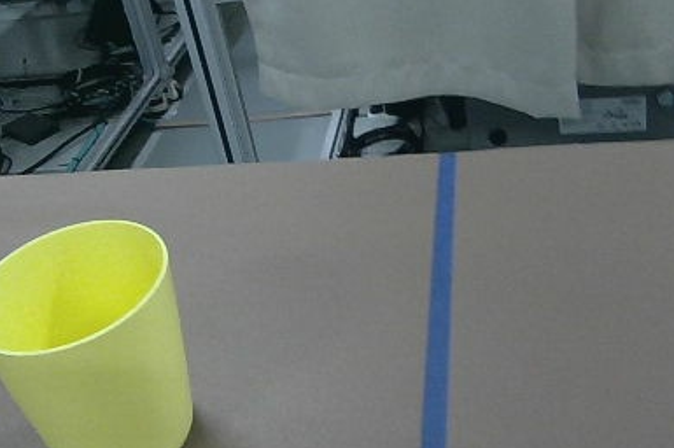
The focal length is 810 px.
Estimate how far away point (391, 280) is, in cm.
41.3
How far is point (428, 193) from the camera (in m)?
0.475
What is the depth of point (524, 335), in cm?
36.3
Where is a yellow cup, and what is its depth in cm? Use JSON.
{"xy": [86, 350], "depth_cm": 28.2}
